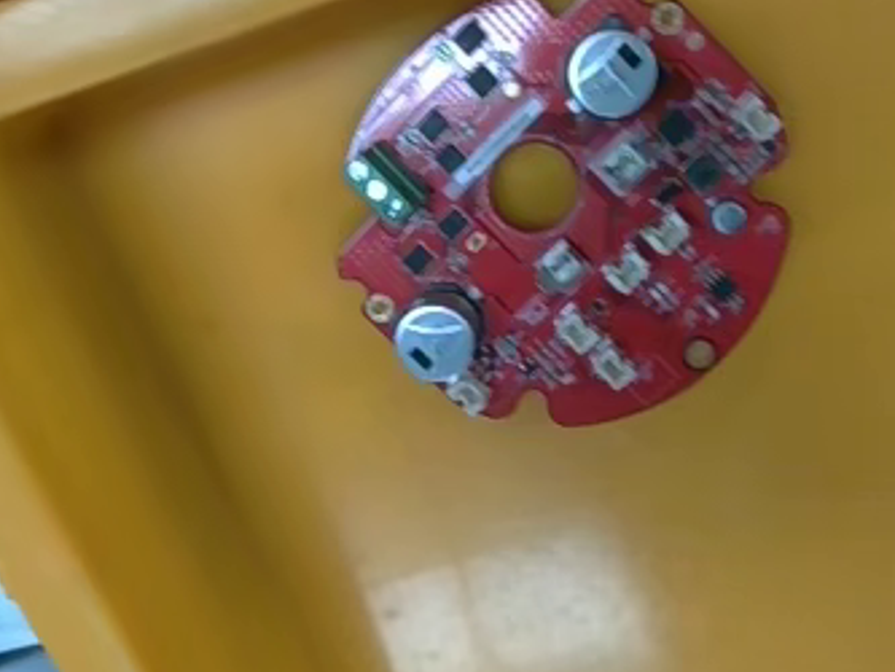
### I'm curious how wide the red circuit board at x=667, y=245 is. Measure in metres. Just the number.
0.091

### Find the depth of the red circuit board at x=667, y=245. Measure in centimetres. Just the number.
21.4

